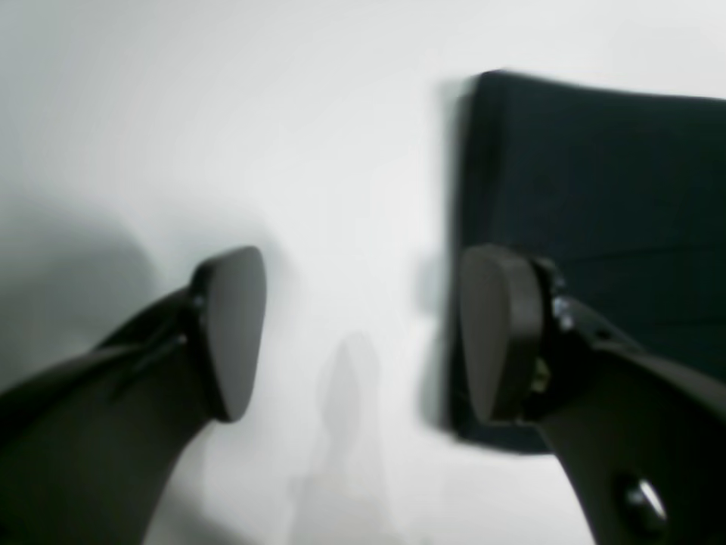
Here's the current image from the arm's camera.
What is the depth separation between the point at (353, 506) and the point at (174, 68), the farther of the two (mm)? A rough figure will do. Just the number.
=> 34
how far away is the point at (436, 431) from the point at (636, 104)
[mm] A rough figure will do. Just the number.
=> 188
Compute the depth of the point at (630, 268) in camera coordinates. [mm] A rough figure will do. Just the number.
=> 192
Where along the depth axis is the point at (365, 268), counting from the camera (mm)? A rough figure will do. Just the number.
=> 198
